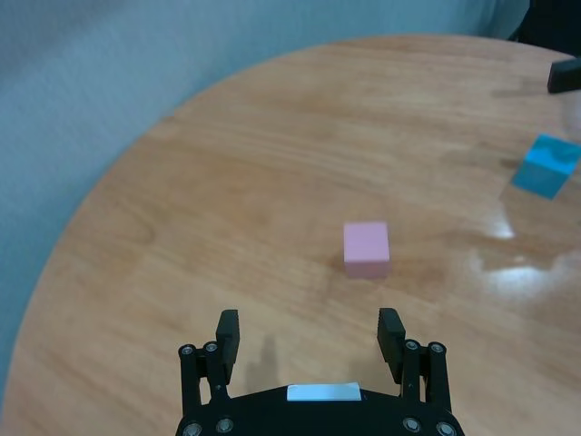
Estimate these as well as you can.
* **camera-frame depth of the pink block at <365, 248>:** 9.6 inches
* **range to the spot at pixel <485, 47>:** 14.6 inches
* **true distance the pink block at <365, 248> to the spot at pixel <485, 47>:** 11.1 inches
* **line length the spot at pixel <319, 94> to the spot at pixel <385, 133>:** 3.6 inches
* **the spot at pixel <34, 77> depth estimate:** 12.0 inches
